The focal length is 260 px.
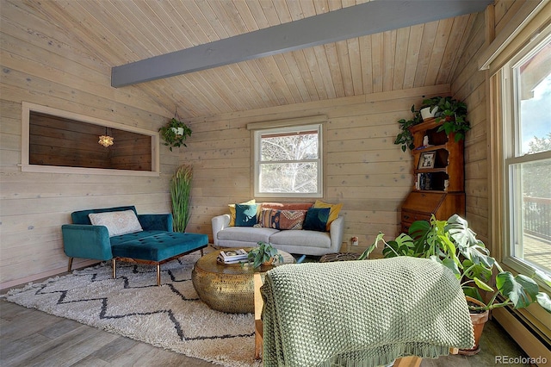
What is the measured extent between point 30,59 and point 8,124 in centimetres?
78

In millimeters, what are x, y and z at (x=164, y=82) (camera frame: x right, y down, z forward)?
(-1679, -1523, 3854)

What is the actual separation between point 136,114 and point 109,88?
495mm

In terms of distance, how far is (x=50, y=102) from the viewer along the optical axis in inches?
118

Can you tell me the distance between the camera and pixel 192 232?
15.4 ft

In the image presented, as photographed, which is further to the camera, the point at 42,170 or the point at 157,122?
the point at 157,122

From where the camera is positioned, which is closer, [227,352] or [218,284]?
[227,352]

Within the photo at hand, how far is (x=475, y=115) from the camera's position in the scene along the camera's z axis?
236 cm

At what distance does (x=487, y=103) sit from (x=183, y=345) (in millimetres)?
2810

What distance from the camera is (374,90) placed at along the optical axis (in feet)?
11.3

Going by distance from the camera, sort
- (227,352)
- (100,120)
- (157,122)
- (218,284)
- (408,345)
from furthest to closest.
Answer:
(157,122) > (100,120) > (218,284) > (227,352) > (408,345)

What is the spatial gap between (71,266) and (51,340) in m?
1.62

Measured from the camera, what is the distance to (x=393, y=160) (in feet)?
11.3

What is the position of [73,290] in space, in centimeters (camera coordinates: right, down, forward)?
(-195, 103, 247)

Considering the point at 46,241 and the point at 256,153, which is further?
the point at 256,153

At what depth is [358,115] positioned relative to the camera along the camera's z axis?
11.9ft

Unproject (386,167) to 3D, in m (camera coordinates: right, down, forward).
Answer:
(1.51, -0.22, 3.47)

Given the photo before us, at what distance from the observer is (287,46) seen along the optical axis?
8.63ft

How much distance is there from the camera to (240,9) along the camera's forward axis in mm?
2549

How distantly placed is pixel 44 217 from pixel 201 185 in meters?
2.18

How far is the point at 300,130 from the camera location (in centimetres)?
403

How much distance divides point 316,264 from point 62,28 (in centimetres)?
410

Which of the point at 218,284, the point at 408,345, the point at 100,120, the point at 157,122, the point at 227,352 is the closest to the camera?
the point at 408,345
